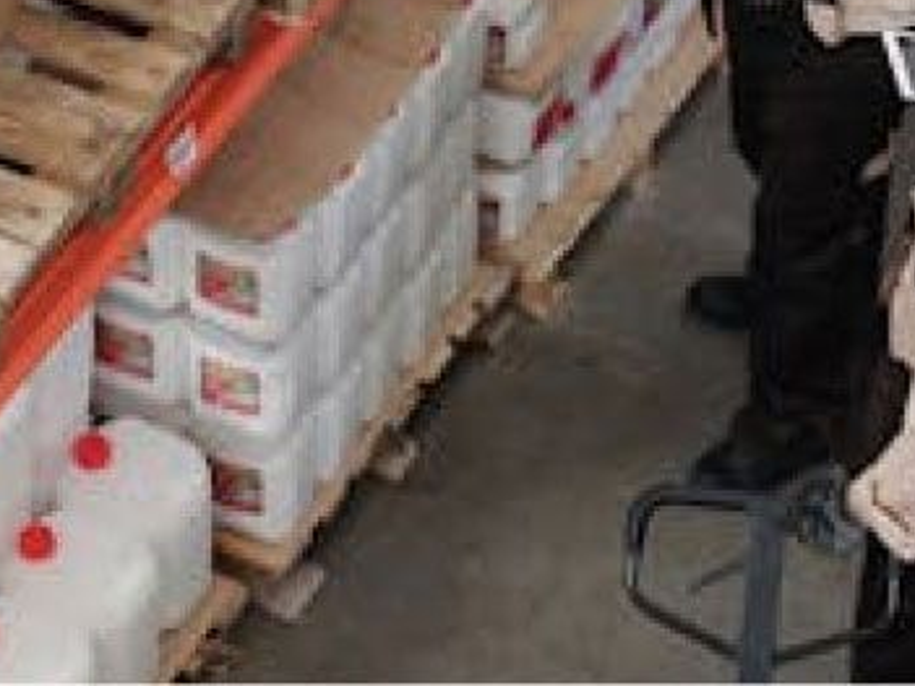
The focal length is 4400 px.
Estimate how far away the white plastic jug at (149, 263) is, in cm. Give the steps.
Opposite edges: (167, 216), (167, 310)
Actual span ≈ 16.9 cm
Span in the image = 310 − 216 = 94 px
Distance from the camera = focal length × actual span ÷ span in the image = 4400 × 16.9 ÷ 94 = 791.1 cm
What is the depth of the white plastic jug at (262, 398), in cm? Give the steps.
Opposite edges: (191, 376), (318, 376)
Actual span ≈ 23.0 cm
Span in the image = 318 − 191 = 127 px
Distance from the camera = focal length × actual span ÷ span in the image = 4400 × 23.0 ÷ 127 = 796.9 cm
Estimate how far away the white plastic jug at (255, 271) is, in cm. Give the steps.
Opposite edges: (188, 274), (324, 273)
Actual span ≈ 24.2 cm
Span in the image = √((324 − 188)² + (274 − 273)²) = 136 px
Distance from the camera = focal length × actual span ÷ span in the image = 4400 × 24.2 ÷ 136 = 782.9 cm
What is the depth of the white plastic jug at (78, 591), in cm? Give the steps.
Opposite edges: (90, 520), (90, 679)
Actual span ≈ 27.7 cm
Span in the image = 679 − 520 = 159 px
Distance from the camera = focal length × actual span ÷ span in the image = 4400 × 27.7 ÷ 159 = 766.5 cm
